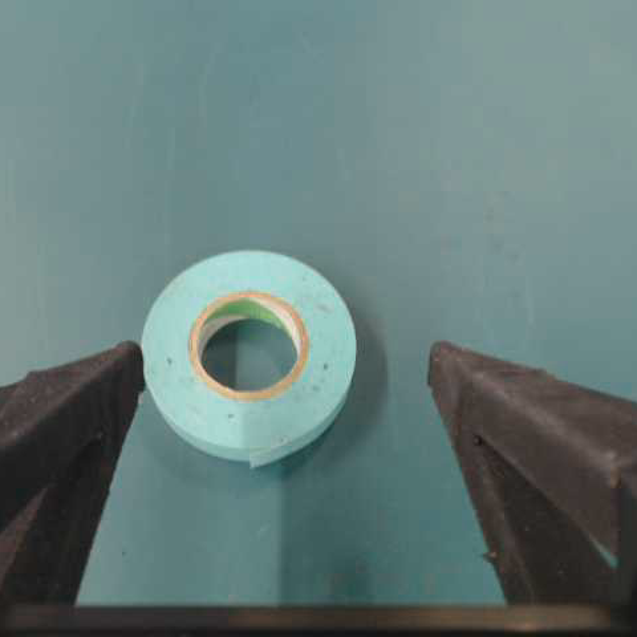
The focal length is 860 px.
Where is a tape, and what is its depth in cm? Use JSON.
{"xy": [258, 425], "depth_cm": 20.5}
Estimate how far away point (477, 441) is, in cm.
13.3
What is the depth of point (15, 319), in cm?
23.0
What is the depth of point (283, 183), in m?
0.25
